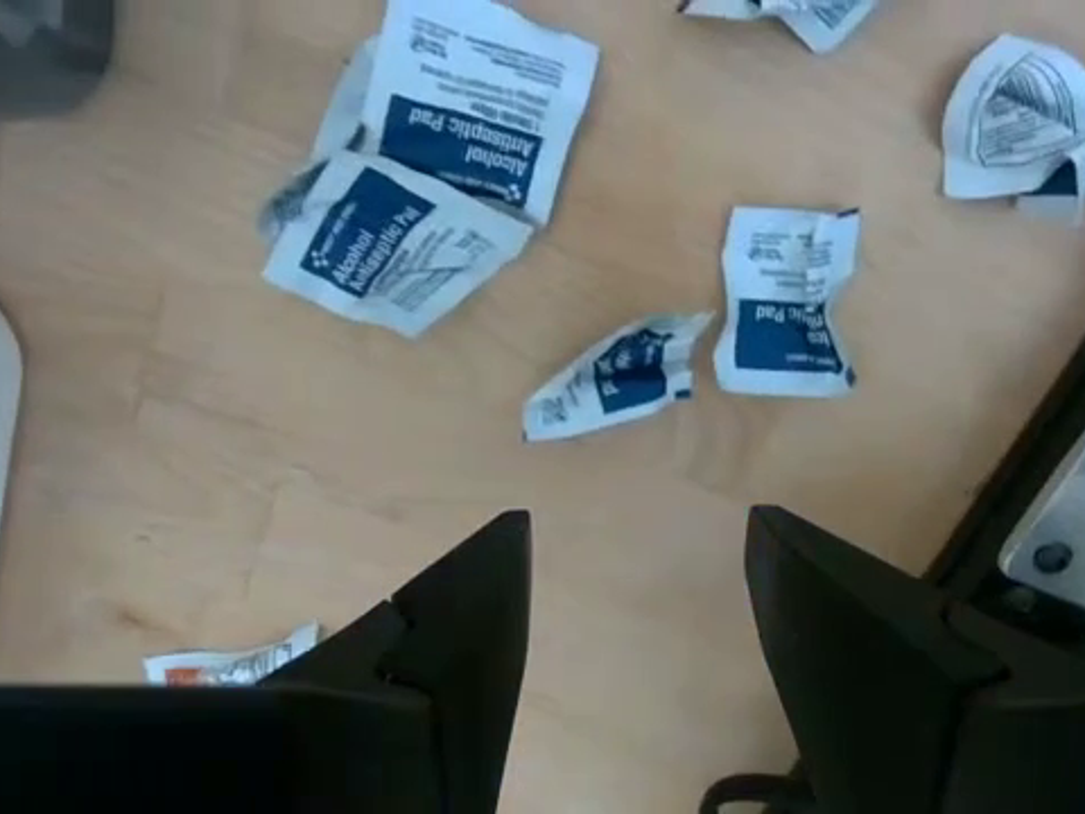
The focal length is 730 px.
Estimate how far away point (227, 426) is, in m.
0.211
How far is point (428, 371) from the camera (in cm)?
20.5
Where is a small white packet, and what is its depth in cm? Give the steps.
Location: (394, 245)
Opposite edges: (304, 208), (478, 289)
Span in pixels = √((478 − 304)² + (289 − 208)²) = 192 px
Actual span ≈ 4.7 cm
Distance = focal length × actual span / span in pixels = 730 × 4.7 / 192 = 17.9 cm
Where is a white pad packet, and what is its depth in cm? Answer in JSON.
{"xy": [197, 668], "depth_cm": 23.9}
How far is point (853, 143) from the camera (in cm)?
18.2
